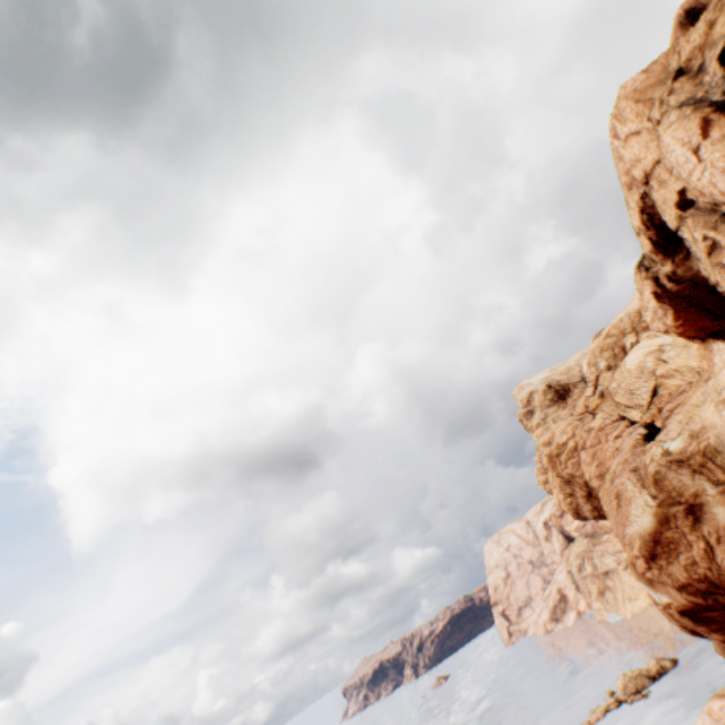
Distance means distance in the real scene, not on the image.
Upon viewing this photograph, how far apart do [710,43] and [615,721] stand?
80122 millimetres

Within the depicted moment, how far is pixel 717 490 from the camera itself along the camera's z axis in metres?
21.9

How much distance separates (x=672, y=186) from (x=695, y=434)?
38.2ft

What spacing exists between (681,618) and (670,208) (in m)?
20.5

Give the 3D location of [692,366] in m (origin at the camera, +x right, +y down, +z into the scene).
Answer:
(36.53, 0.55, 56.70)

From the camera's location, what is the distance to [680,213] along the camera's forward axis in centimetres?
1808

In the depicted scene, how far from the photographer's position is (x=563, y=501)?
69.2m

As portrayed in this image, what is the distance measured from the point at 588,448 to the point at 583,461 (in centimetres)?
171

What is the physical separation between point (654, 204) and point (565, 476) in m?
53.9

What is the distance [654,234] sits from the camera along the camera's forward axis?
20.8 meters

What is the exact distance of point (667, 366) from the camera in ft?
195

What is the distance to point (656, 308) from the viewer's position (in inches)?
839

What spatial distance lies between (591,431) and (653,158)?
52.1 metres

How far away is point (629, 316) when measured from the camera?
67.2 metres

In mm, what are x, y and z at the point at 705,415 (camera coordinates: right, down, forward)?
(14520, 2275, 21682)

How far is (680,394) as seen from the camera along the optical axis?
2765 cm

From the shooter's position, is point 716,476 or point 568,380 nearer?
point 716,476

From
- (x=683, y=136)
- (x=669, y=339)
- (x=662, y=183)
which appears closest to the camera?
(x=683, y=136)

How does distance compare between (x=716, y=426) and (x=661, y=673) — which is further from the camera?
(x=661, y=673)

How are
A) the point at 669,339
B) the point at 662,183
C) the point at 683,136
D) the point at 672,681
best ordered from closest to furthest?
the point at 683,136 < the point at 662,183 < the point at 669,339 < the point at 672,681

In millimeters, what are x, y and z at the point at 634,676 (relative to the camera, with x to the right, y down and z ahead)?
(38643, 44639, 71612)

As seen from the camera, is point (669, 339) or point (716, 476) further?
point (669, 339)

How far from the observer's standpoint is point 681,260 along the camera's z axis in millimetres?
20829
